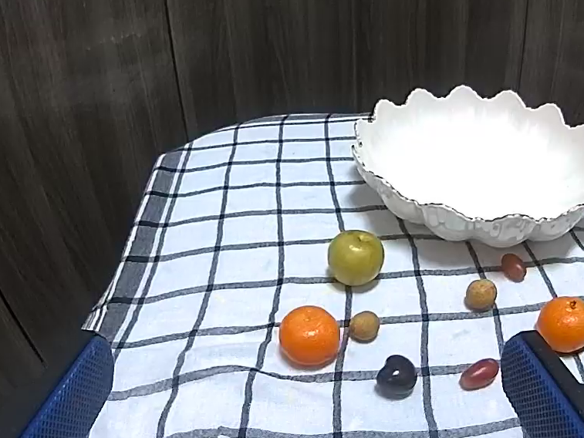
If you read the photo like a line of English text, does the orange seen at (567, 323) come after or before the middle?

after

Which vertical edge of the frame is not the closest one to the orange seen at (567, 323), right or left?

left

